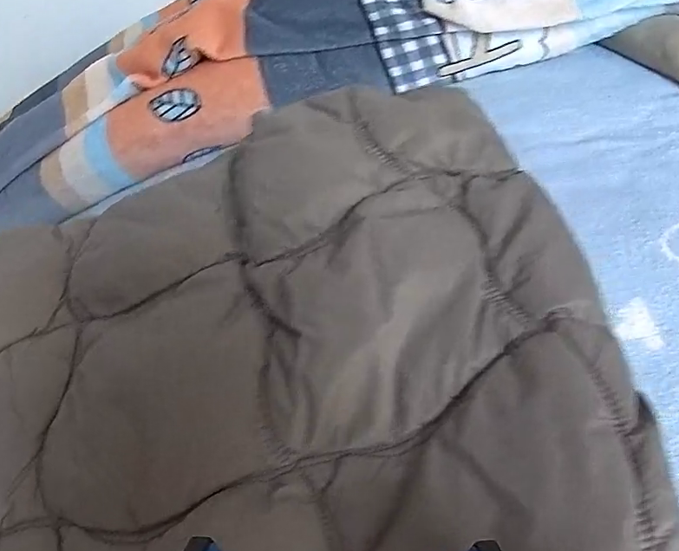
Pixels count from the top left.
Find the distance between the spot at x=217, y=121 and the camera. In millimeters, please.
~534 millimeters
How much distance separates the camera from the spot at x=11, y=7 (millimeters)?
~798 millimeters
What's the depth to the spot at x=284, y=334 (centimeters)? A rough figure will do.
~19 centimeters
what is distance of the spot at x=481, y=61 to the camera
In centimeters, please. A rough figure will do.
~51 centimeters
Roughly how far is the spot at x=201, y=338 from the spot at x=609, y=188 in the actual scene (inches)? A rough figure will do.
~12 inches
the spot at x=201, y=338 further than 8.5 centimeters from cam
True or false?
true
